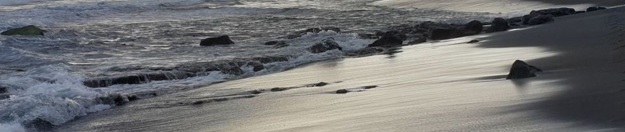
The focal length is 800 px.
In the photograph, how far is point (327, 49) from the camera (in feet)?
46.3

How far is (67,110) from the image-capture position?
846 centimetres

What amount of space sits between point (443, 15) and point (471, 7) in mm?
3299

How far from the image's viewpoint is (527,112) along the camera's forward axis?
5.76 meters

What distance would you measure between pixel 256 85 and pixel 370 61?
2.25 m

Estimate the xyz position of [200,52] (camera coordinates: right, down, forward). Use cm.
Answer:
(-218, -26, 1544)

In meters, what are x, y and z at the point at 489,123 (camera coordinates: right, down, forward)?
(1.19, 0.39, 5.40)

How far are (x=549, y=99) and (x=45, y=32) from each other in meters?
17.1

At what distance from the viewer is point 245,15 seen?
30087 mm

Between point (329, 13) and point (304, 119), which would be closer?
point (304, 119)

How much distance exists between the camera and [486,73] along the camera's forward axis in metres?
8.35

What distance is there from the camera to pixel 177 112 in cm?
820

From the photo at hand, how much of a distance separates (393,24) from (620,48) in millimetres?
11561

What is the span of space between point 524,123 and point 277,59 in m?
7.94

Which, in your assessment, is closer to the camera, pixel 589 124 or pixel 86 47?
pixel 589 124

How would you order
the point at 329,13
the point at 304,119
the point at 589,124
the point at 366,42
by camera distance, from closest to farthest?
the point at 589,124 → the point at 304,119 → the point at 366,42 → the point at 329,13

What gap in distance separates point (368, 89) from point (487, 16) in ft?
44.2

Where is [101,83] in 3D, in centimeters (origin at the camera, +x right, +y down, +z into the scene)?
(-295, 25, 1107)

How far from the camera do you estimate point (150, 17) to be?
3010 cm

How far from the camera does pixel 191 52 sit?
15.6 meters

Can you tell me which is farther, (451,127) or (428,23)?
(428,23)

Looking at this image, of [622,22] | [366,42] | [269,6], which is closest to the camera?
[622,22]

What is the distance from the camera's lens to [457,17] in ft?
71.6
